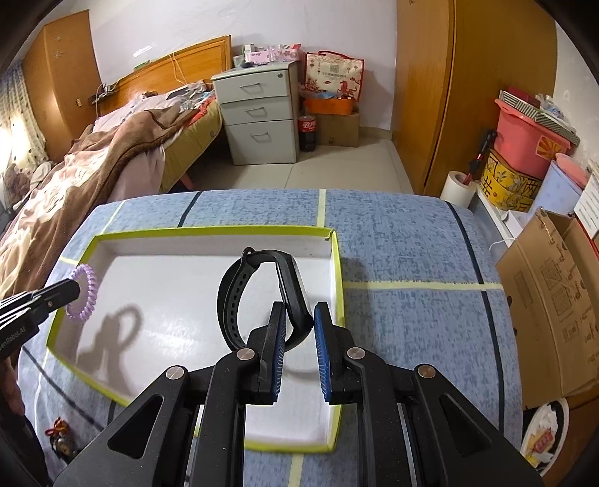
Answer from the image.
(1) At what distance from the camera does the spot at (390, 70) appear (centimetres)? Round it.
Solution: 104
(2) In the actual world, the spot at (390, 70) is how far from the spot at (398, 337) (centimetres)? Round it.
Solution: 159
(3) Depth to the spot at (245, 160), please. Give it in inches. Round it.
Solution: 49
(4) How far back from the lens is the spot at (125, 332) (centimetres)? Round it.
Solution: 15
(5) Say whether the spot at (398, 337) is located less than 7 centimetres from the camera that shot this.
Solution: No
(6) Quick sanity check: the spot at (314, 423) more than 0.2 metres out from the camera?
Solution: No
